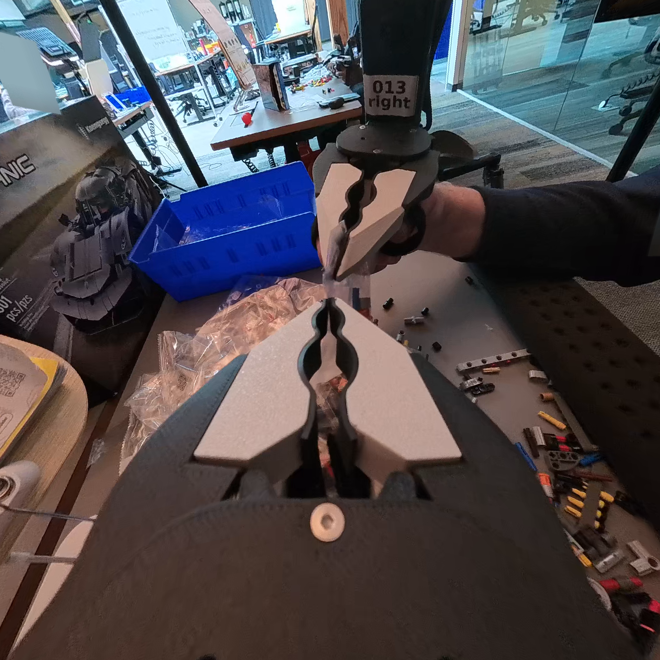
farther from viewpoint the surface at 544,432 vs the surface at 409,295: surface at 409,295
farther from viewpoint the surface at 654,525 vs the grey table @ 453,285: grey table @ 453,285
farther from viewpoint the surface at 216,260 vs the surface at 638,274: surface at 216,260
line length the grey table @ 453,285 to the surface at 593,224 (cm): 15
